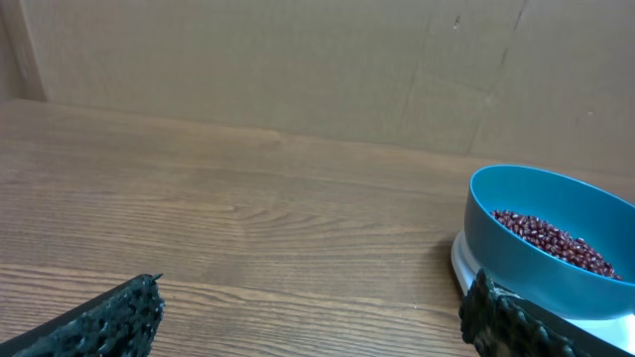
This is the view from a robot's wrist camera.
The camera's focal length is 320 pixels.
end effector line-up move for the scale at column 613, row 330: 25.8 cm right, 16.8 cm down
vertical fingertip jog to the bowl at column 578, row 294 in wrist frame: 10.3 cm down
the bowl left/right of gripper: Right
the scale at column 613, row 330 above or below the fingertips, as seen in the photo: Below
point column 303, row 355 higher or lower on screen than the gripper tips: Lower
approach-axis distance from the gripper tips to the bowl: 10.0 cm
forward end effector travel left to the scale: 12.2 cm
